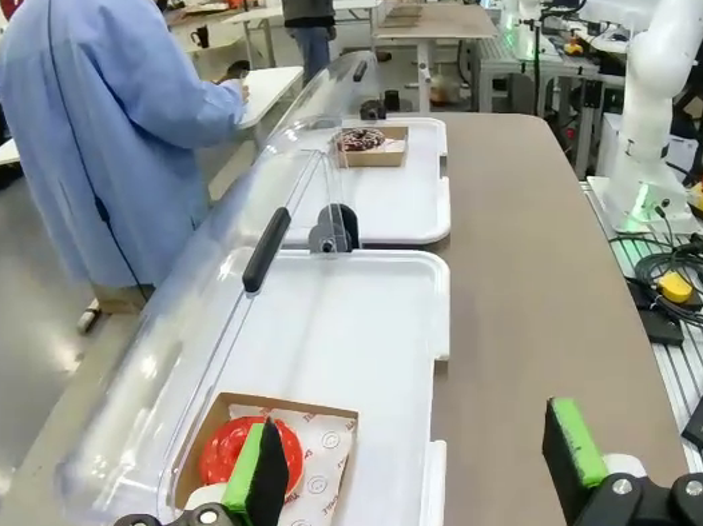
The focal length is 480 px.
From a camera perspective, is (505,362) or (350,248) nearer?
(505,362)

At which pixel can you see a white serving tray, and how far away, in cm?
(372,341), 53.0 cm

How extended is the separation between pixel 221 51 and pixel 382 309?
13.169ft

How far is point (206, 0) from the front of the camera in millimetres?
3926

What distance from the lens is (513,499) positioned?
1.209 ft

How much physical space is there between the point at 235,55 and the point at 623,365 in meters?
4.17

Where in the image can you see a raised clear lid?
(210, 299)

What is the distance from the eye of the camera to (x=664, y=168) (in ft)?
2.81

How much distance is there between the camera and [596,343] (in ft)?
1.63

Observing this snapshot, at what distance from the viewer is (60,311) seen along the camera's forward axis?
2.00m

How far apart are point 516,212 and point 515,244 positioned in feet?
0.29

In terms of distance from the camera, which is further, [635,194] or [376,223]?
[635,194]

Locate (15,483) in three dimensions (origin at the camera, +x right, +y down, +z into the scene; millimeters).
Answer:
(-1190, 758, 1277)

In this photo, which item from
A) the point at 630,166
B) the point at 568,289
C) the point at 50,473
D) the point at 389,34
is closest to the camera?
the point at 568,289

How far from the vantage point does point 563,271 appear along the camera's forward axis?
0.60 m

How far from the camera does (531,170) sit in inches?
32.87

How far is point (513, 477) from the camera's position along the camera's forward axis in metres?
0.39

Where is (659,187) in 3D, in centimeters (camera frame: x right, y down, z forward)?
(64.3, -16.4, 86.4)

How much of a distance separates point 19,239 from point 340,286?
2.93 m
